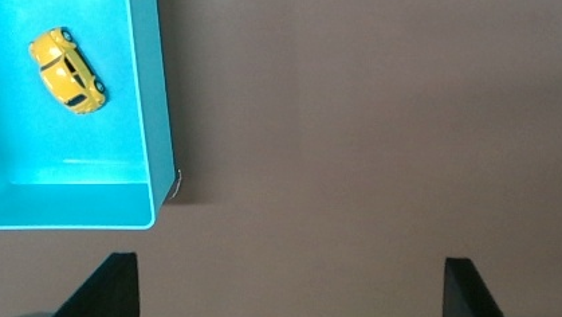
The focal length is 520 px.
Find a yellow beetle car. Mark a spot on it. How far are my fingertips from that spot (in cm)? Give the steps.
Where the fingertips would meet: pixel (292, 287), depth ≈ 16.4 cm
Yellow beetle car: pixel (69, 77), depth ≈ 59.6 cm
Ahead = object depth − fingertip depth = 59.6 − 16.4 = 43.2 cm
Right of the fingertips ≈ -28.5 cm
Down from the fingertips ≈ -7.8 cm
Total distance = √(ahead² + right² + down²) = √(43.2² + (-28.5)² + (-7.8)²) = 52.3 cm
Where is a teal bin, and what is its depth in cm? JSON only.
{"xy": [20, 164], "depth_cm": 66.2}
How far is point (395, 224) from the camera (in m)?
0.662
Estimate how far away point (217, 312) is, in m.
0.702
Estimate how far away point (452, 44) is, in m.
0.604
